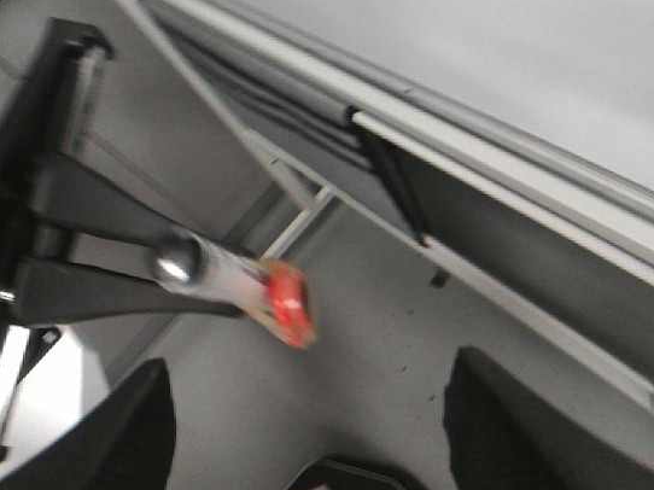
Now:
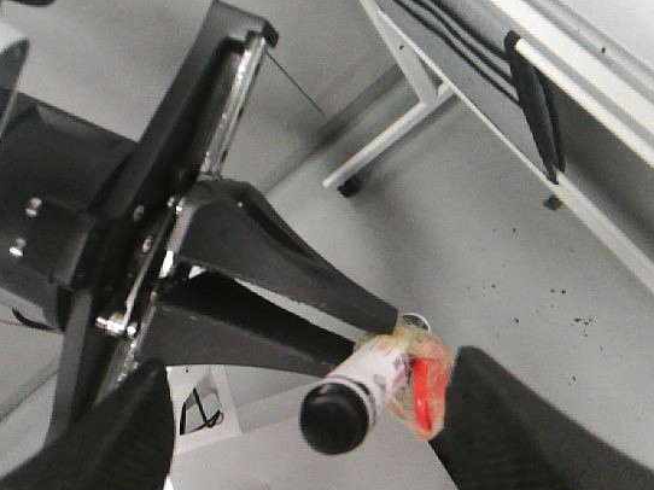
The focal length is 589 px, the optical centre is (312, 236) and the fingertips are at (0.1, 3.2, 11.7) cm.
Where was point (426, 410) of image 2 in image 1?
[285, 309]
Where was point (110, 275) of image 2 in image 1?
out of view
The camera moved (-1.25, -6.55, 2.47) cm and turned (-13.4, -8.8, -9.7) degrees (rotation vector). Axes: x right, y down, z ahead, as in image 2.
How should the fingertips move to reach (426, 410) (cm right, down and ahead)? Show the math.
Same point in image 1: (285, 309)
Lens distortion: small
Corrected for the turn = (285, 309) rotated by (13.4, 8.8, 9.7) degrees = (375, 173)
Shift in y = 173 - 410 = -237 px
Pixels from centre = 173 - 236 = -63 px
Depth = (focal length * move down - pixels from centre * move ahead) / shift = (589 * (-6.55) - (-63) * 2.47) / (-237) = (-3857.95 - (-155.61)) / (-237) = -3702.34 / (-237) = 15.6 cm
Right of the camera = (x - centre x) * depth / focal length = (426 - 312) * 15.6 / 589 = 3.0 cm
Down from the camera = (y - centre y) * depth / focal length = (410 - 236) * 15.6 / 589 = 4.6 cm
Offset = (right, down, depth) - fingertips = (3.0, 4.6, 15.6) - (0.1, 3.2, 11.7) = (2.9, 1.4, 3.9) cm
Between the fingers? no
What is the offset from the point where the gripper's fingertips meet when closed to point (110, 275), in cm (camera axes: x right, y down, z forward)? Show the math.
Same point in image 1: out of view, so can't triangulate
Estimated depth ≈ 17.4 cm
Right of the camera = (x - centre x) * depth / focal length = (110 - 312) * 17.4 / 589 = -6.0 cm
Down from the camera = (y - centre y) * depth / focal length = (275 - 236) * 17.4 / 589 = 1.2 cm
Offset = (right, down, depth) - fingertips = (-6.0, 1.2, 17.4) - (0.1, 3.2, 11.7) = (-6.1, -2.0, 5.7) cm
Between the fingers? no
